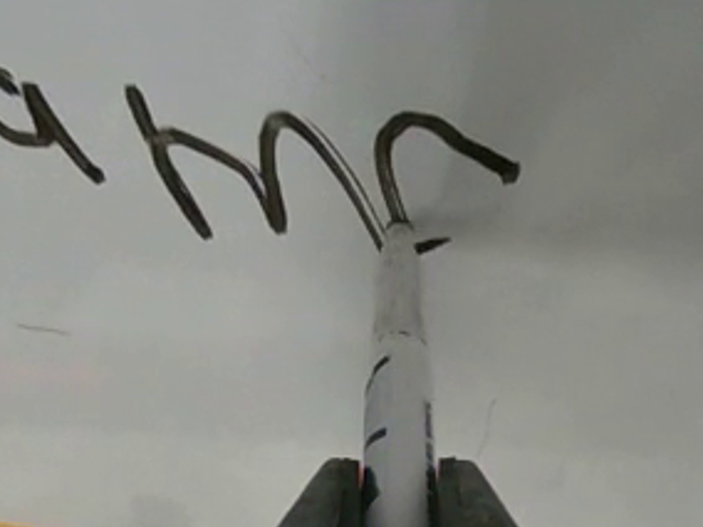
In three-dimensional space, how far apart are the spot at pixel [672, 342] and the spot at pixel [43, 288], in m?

Close to 0.12 meters.

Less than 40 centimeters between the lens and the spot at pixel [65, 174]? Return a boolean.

True

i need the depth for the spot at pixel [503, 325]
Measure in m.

Looks like 0.20 meters.

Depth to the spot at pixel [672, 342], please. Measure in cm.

Somewhere near 19 centimeters.

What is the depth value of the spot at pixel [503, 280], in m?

The spot at pixel [503, 280] sits about 0.19 meters away.

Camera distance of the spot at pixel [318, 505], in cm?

It's 12 centimeters away.

